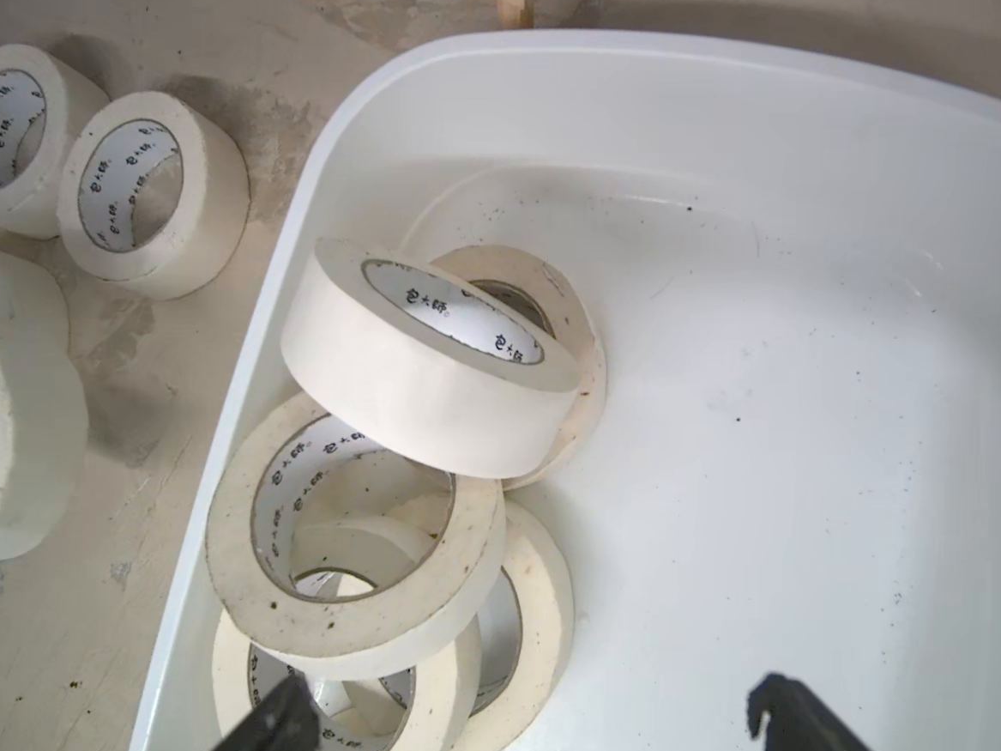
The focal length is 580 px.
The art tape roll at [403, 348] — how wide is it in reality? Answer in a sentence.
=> The estimated width of the art tape roll at [403, 348] is 104 mm.
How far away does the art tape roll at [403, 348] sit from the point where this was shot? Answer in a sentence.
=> The camera is separated from the art tape roll at [403, 348] by 187 mm.
